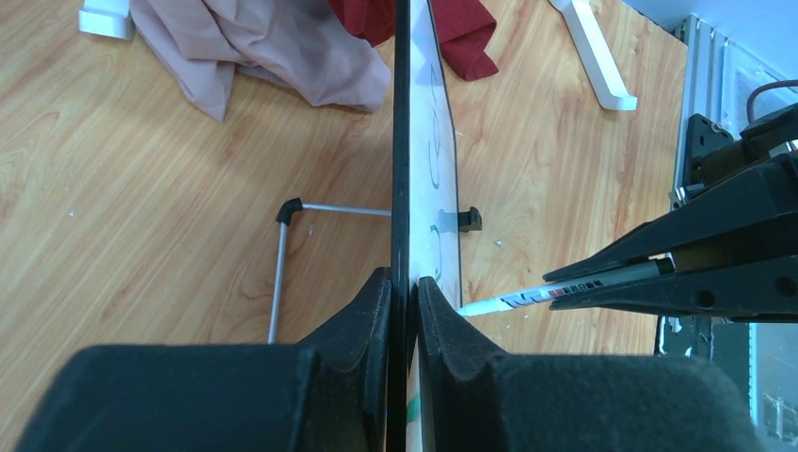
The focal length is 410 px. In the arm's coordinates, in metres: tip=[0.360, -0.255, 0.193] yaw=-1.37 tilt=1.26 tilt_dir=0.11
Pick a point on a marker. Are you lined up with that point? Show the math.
Marker: at (644, 270)
Going straight down, the gripper lands at: (340, 336)
Offset right in the picture ~ 0.132 m
Offset up in the picture ~ 0.021 m
Picture right, in the arm's axes = (cos(yaw), sin(yaw)) = (cos(-1.37), sin(-1.37)) = (0.199, -0.980)
Picture up, in the arm's axes = (-sin(yaw), cos(yaw)) = (0.980, 0.199)
Move = offset right * picture right + offset up * picture up = 0.132 * (0.199, -0.980) + 0.021 * (0.980, 0.199) = (0.047, -0.125) m
Target = tip + move = (0.360, -0.255) + (0.047, -0.125) = (0.407, -0.380) m
Distance to move = sqrt(0.047**2 + (-0.125)**2) = 0.134 m
Lined up (within 0.02 m)? 0.134 >= 0.02, so no
